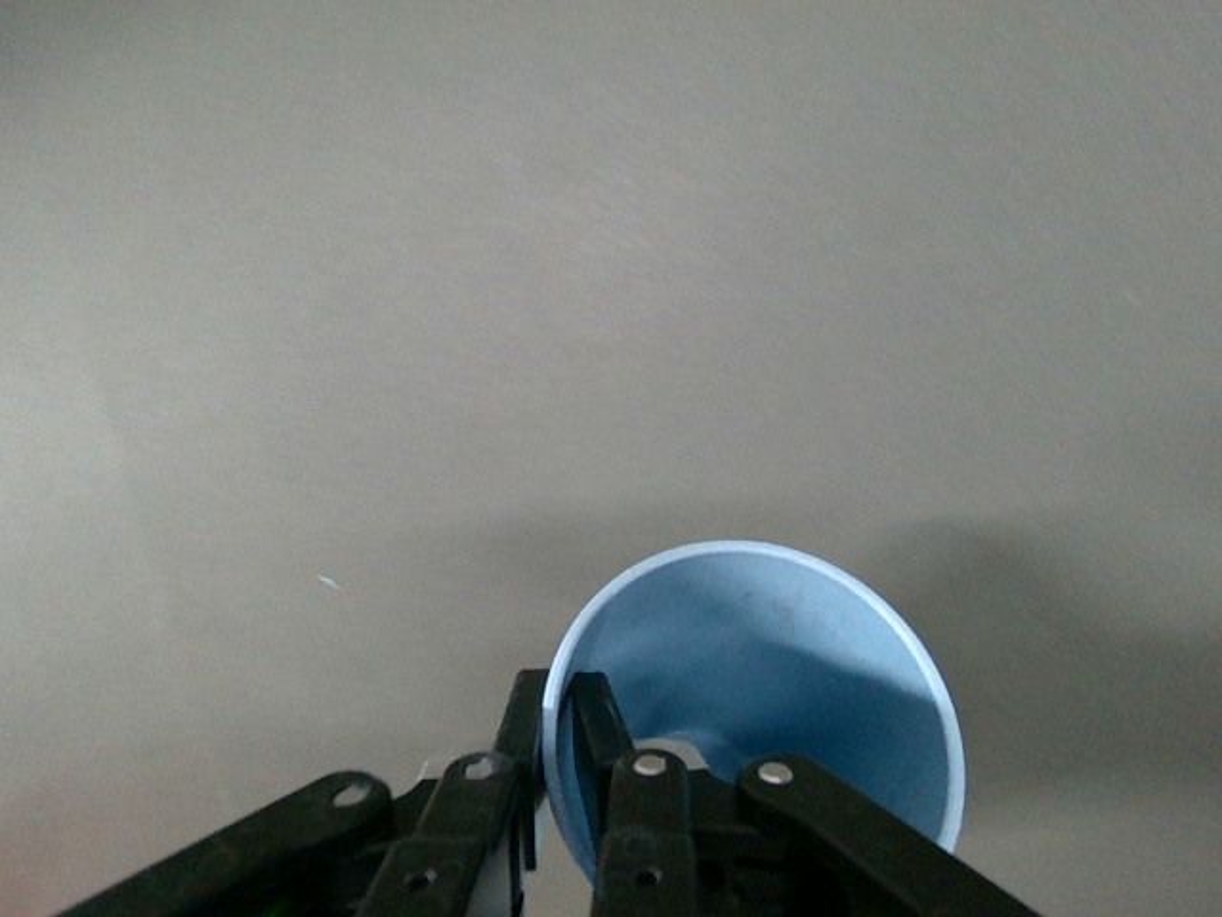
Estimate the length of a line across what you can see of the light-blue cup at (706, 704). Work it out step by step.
True size ≈ 8.0 cm
Opposite edges: (544, 716), (945, 688)
Size in the image = sqrt((945 - 544)^2 + (716 - 688)^2) = 402 px
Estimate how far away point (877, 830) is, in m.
0.101
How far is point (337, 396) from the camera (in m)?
0.328
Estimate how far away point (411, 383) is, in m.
0.307
